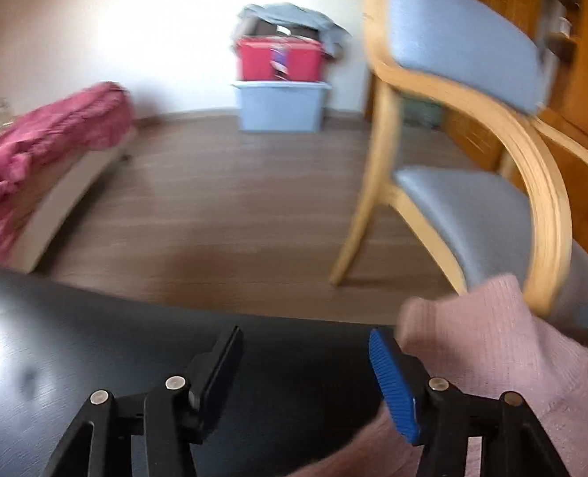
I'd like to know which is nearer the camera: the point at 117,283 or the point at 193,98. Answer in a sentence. The point at 117,283 and the point at 193,98 differ in depth, and the closer of them is the point at 117,283.
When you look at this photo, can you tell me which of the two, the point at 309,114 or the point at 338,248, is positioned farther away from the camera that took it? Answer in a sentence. Between the point at 338,248 and the point at 309,114, the one that lies farther from the camera is the point at 309,114.
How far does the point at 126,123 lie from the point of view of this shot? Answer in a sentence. The camera is separated from the point at 126,123 by 122.7 centimetres.
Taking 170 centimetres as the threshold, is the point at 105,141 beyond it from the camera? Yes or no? No
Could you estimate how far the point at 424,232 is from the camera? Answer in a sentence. The point at 424,232 has a depth from the camera of 43.6 centimetres.
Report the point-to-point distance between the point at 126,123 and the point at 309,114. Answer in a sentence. The real-world distance between the point at 126,123 and the point at 309,114 is approximately 112.9 centimetres.
